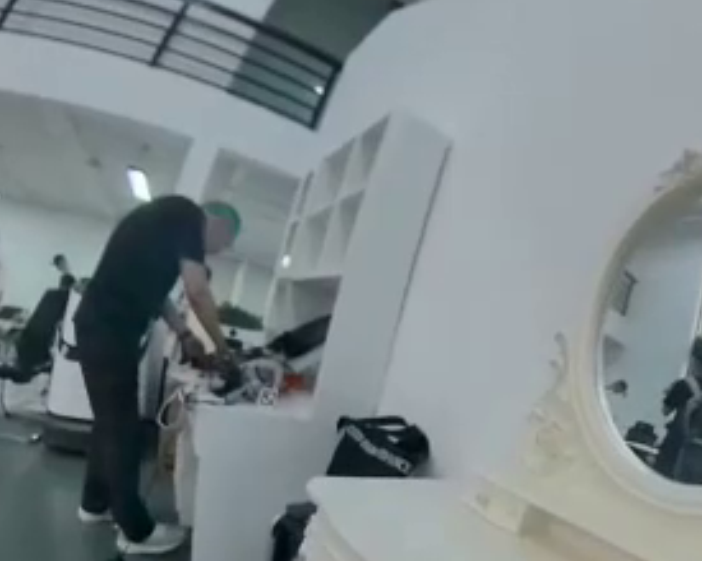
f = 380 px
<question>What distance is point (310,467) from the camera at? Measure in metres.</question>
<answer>1.236 metres</answer>
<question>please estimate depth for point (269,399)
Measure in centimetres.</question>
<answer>132.3 centimetres</answer>
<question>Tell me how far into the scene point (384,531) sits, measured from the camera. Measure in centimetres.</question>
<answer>51.3 centimetres</answer>
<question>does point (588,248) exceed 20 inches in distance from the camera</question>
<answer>yes</answer>
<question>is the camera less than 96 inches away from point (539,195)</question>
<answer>yes</answer>
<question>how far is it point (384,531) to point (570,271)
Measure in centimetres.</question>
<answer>69.6 centimetres</answer>
